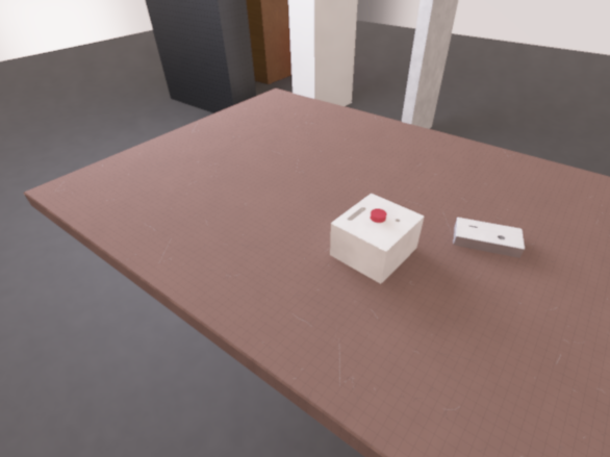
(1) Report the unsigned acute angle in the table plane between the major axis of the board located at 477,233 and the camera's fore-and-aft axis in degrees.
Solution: 69°
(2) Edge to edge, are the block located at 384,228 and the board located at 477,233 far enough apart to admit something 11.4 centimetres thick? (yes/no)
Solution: no
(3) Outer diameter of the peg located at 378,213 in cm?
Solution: 2.1 centimetres
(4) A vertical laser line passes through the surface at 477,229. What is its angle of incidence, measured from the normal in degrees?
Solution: 1°
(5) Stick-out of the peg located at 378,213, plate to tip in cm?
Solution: 0.8 centimetres
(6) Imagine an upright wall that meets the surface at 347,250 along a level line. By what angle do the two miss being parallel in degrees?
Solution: 0°
